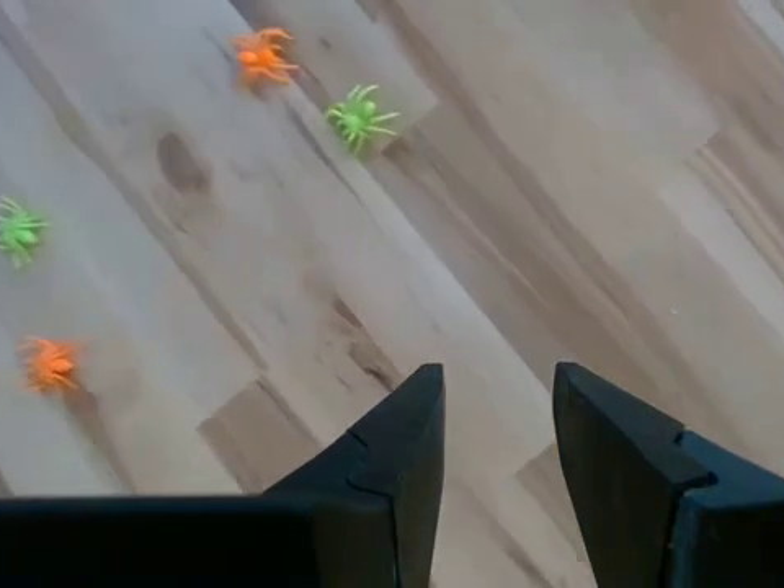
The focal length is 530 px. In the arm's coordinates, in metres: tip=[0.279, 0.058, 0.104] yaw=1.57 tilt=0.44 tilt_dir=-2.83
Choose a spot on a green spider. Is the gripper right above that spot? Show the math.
Green spider: at (12, 234)
Spot straight below the gripper: (522, 355)
Gap right in the picture ≈ -0.238 m
Gap up in the picture ≈ 0.056 m
Picture right, in the arm's axes = (cos(yaw), sin(yaw)) = (cos(1.57), sin(1.57)) = (0.001, 1.000)
Picture up, in the arm's axes = (-sin(yaw), cos(yaw)) = (-1.000, 0.001)
Move = gap right * picture right + gap up * picture up = -0.238 * (0.001, 1.000) + 0.056 * (-1.000, 0.001) = (-0.056, -0.238) m
Goal = tip + move = (0.279, 0.058) + (-0.056, -0.238) = (0.223, -0.180) m
Length of the move = sqrt((-0.056)^2 + (-0.238)^2) = 0.244 m
Lined up (within 0.02 m)? 0.244 >= 0.02, so no
